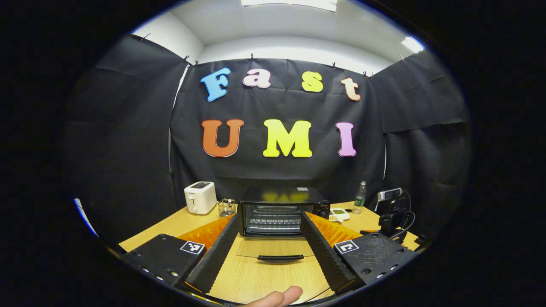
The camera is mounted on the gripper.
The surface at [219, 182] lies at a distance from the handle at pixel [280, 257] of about 66.1 cm.
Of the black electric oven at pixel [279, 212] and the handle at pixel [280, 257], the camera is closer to the handle.
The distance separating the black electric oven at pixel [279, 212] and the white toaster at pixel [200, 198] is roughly 37.5 cm.
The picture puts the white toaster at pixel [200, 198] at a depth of 54.5 cm.
